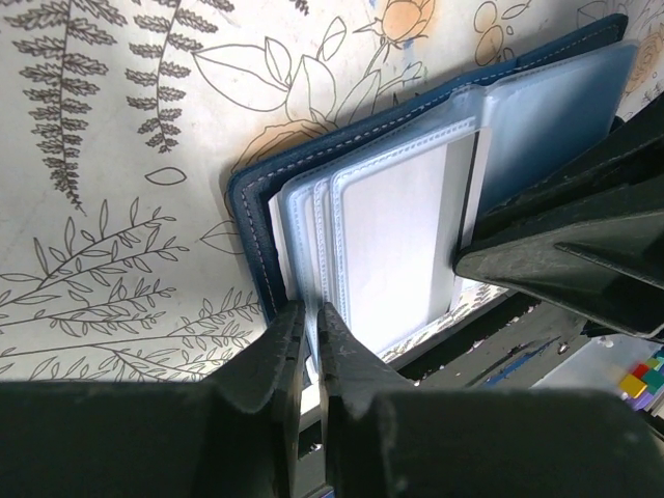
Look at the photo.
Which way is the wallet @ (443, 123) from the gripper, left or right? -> Right for the wallet @ (443, 123).
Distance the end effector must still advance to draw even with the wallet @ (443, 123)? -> Looks like 3.0 cm.
